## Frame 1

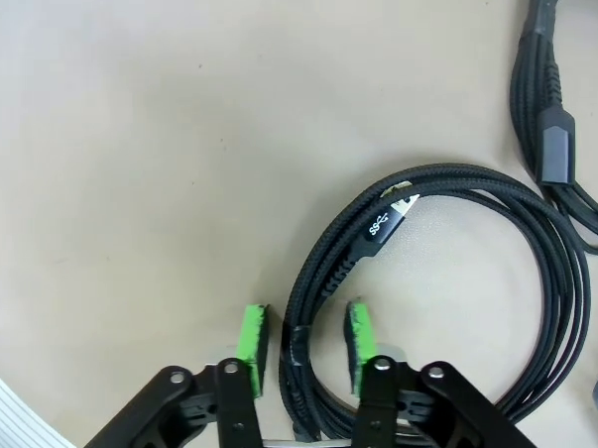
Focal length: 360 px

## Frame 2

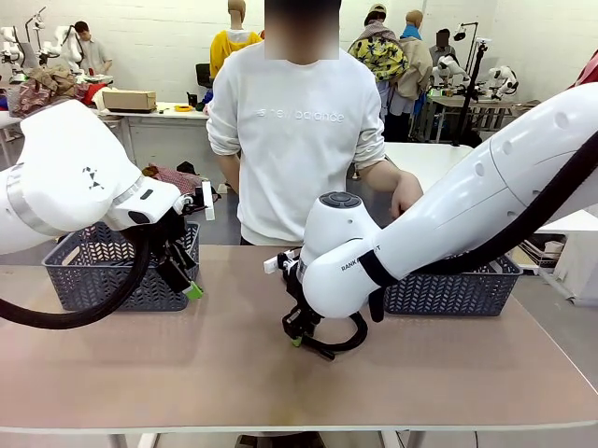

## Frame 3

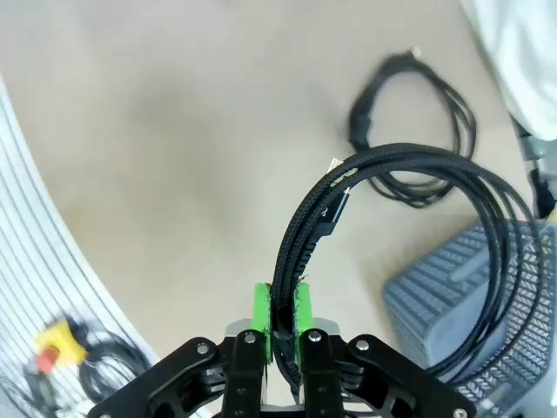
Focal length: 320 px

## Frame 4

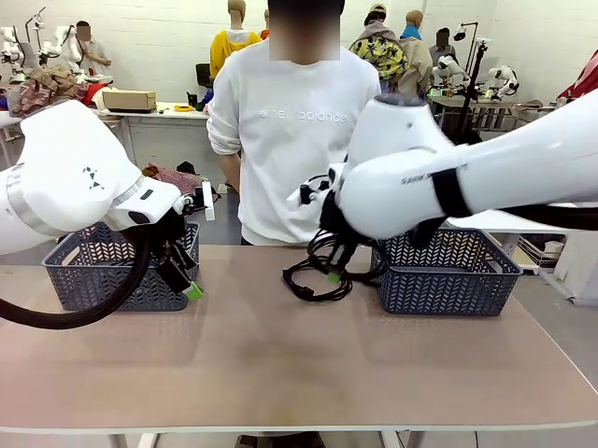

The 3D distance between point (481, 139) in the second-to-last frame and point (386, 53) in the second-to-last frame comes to 0.18 m.
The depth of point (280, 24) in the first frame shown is 0.13 m.
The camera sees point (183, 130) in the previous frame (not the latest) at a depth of 0.31 m.
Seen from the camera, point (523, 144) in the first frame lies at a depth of 0.14 m.
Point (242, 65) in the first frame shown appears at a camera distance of 0.14 m.
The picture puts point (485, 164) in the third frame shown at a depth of 0.37 m.
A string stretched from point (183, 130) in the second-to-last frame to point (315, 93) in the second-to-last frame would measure 0.15 m.
